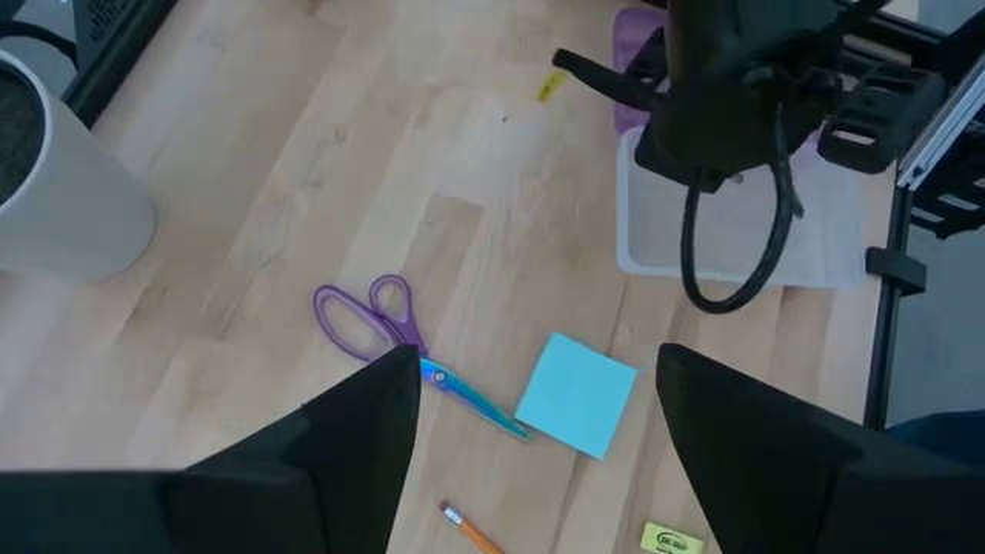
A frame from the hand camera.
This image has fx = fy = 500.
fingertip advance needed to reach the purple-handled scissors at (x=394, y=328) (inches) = 10.6
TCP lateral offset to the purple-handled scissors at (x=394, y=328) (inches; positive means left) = 3.7
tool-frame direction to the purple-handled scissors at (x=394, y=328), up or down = down
